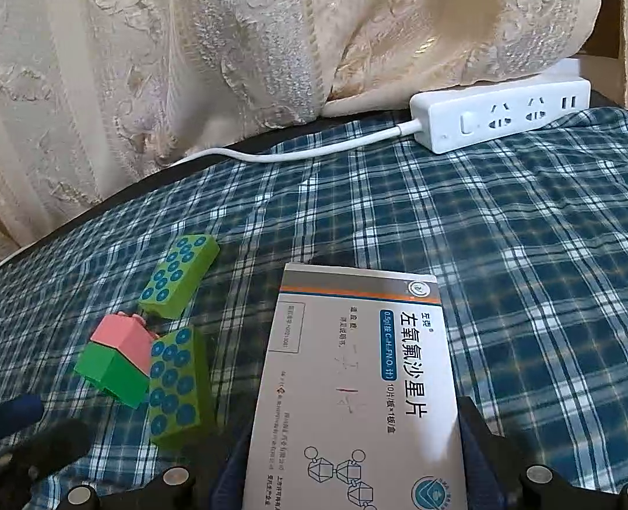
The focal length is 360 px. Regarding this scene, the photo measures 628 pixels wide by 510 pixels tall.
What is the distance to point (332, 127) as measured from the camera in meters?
0.34

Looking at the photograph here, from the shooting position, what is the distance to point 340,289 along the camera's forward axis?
13.6cm

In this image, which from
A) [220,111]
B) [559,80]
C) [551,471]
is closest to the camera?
[551,471]

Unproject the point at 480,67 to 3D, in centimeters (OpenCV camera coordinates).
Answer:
(11.4, -14.3, 21.9)

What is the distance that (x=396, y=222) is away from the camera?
21.0 centimetres

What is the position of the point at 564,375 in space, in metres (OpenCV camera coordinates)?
(0.098, 0.045, 0.110)

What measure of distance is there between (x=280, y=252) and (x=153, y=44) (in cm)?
27.6

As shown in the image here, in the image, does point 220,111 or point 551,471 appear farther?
point 220,111

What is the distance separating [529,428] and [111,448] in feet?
0.66

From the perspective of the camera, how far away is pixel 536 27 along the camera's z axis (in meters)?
0.18

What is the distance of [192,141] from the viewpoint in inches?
15.31

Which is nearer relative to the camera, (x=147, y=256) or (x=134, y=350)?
(x=134, y=350)

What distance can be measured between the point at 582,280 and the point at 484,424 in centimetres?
10.5

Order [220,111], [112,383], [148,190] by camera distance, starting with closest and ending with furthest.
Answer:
[112,383], [220,111], [148,190]

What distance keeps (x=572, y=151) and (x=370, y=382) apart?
0.25 metres

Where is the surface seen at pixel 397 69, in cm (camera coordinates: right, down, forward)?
(7.0, -17.4, 29.3)

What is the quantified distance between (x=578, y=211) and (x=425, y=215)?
0.10 metres

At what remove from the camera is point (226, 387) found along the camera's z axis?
0.16 metres

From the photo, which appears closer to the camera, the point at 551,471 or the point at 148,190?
the point at 551,471

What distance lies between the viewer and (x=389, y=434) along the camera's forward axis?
92mm

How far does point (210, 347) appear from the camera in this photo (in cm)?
18.1

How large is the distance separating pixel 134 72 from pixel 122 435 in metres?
0.34

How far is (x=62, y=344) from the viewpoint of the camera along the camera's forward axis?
0.23 m
